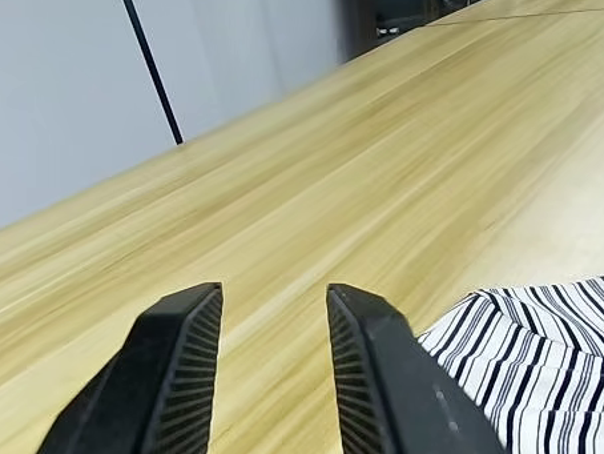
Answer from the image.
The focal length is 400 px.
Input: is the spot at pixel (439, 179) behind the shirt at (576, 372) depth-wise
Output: yes
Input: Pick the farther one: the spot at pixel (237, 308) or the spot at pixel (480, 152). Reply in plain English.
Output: That would be the spot at pixel (480, 152).
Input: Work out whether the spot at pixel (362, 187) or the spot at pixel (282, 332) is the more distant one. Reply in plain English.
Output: It's the spot at pixel (362, 187).
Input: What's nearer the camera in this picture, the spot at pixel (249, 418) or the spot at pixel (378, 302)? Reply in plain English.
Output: Closer: the spot at pixel (378, 302)
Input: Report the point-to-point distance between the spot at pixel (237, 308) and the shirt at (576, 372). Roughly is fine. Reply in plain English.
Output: About 260 millimeters apart.
